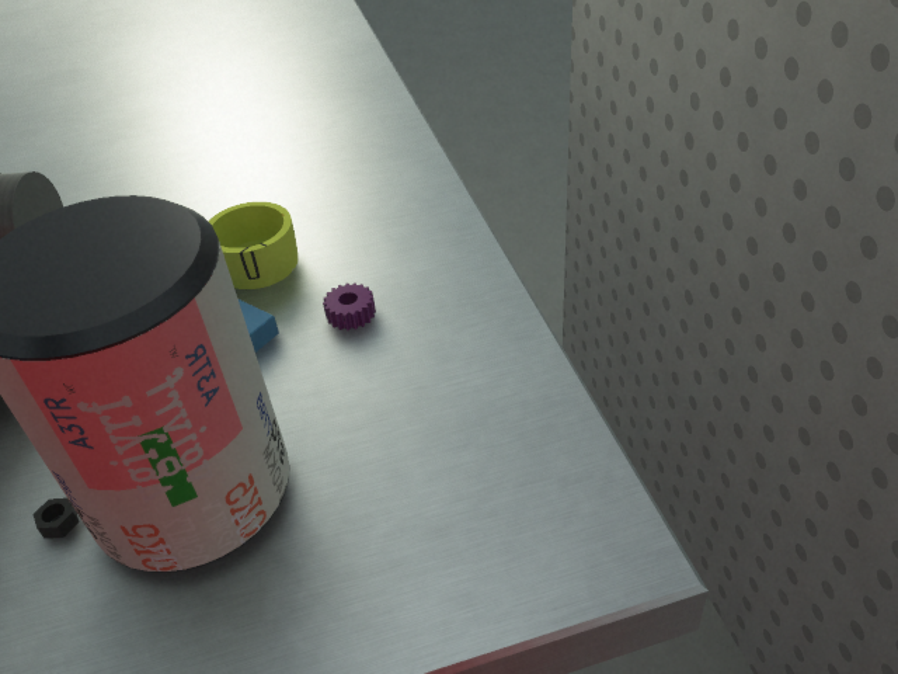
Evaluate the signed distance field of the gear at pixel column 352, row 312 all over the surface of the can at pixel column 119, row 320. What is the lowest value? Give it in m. 0.06
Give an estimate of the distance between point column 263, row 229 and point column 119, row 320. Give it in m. 0.21
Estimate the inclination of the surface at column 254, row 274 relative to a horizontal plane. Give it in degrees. 86
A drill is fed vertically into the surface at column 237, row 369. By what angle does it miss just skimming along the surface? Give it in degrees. 0
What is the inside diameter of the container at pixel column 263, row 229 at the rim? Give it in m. 0.04
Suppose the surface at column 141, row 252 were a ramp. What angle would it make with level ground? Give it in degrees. 0
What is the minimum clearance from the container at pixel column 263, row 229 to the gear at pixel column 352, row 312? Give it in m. 0.03
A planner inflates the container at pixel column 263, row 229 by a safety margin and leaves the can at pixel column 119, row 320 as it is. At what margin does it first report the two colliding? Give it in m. 0.08
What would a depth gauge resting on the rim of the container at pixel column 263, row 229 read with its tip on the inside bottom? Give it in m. 0.02
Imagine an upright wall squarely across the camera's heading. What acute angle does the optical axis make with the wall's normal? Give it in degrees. 42
